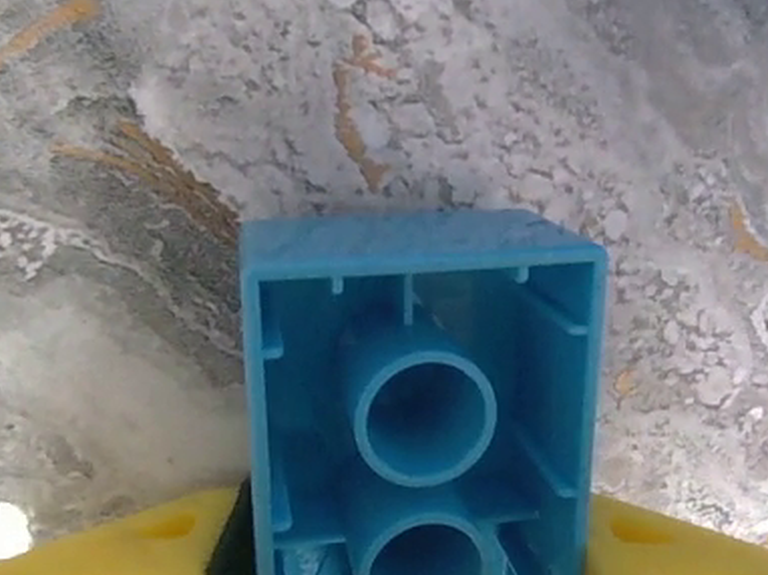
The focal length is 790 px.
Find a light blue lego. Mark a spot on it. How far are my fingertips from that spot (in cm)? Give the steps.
Where the fingertips would meet: at (400, 535), depth ≈ 9.3 cm
Light blue lego: at (423, 346), depth ≈ 7.2 cm
Forward = object depth − fingertip depth = 7.2 − 9.3 = -2.1 cm
Right of the fingertips ≈ 0.2 cm
Down from the fingertips ≈ -2.5 cm
Straight-line distance = √(forward² + right² + down²) = √((-2.1)² + 0.2² + (-2.5)²) = 3.3 cm
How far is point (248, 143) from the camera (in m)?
0.084
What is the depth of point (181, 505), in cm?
8.4
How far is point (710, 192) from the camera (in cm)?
9.7
